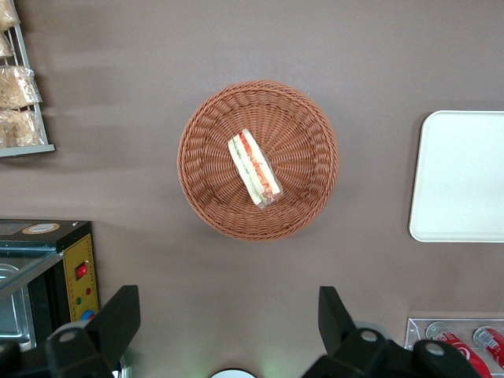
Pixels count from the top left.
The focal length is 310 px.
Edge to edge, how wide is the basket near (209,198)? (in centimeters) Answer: It's about 29.0 cm across.
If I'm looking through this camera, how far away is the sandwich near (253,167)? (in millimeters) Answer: That's 518 mm.
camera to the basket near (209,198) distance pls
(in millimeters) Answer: Its depth is about 604 mm.
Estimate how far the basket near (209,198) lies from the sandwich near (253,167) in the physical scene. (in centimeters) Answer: I get 13.4 cm.
